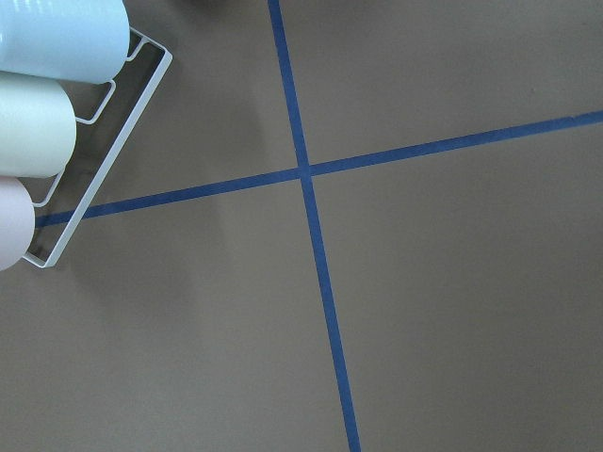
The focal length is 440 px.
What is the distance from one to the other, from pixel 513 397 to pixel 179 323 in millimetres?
302

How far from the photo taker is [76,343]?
0.41 meters

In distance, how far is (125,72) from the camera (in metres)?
0.40

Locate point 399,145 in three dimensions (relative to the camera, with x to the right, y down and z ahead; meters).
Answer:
(0.086, -0.073, 0.385)

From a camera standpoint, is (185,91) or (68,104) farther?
(185,91)

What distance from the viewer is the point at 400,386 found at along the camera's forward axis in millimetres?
386

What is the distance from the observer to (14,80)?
28.2 cm

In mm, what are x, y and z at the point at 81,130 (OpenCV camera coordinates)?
(-202, -90, 401)

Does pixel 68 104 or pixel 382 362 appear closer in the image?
pixel 68 104

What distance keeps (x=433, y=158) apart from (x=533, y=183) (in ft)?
0.29

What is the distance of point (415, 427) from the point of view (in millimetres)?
386

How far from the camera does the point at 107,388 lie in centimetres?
40.3

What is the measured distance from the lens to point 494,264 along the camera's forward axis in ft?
1.25

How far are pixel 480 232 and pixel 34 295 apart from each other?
40.9 cm

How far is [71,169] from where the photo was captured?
1.319 ft

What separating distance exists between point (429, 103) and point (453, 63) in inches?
1.57

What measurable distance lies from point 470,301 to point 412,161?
0.435ft

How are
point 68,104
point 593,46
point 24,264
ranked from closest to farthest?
point 68,104
point 593,46
point 24,264

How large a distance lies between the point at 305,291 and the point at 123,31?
9.69 inches

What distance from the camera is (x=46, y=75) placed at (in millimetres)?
289

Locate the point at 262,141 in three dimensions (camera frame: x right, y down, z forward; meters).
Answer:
(-0.035, -0.078, 0.392)

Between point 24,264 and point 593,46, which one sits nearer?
point 593,46

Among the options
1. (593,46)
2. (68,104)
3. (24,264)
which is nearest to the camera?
(68,104)
